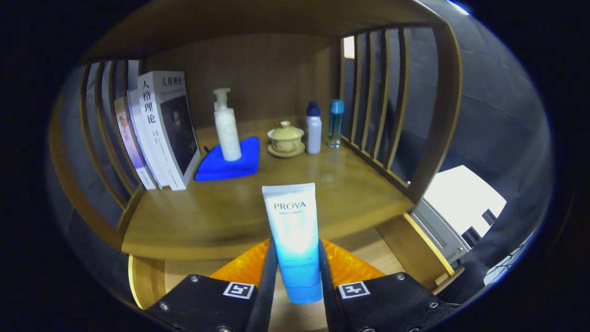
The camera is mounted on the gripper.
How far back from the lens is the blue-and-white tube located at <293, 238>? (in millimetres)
I'd estimate 126mm.
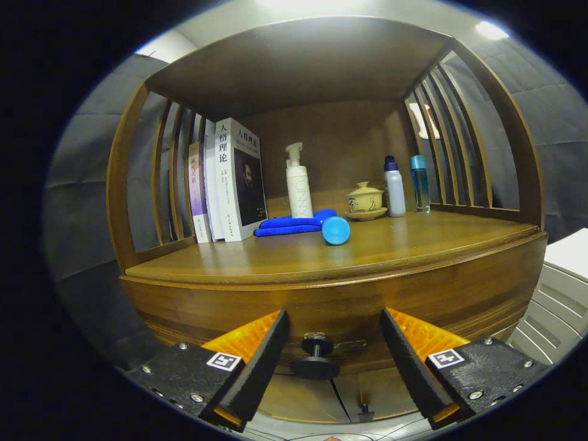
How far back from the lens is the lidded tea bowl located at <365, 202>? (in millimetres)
I'd estimate 359mm.
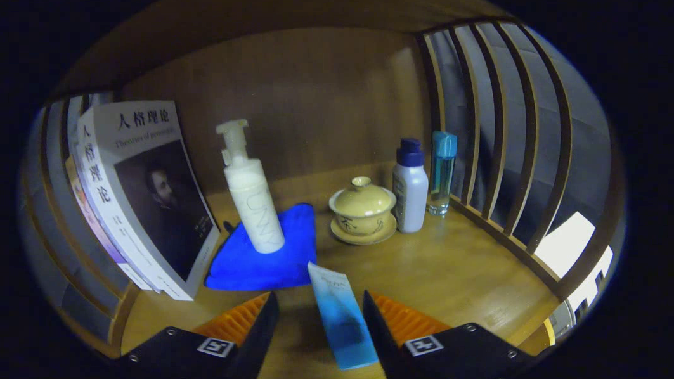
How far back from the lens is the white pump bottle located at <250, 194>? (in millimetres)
I'd estimate 200mm.
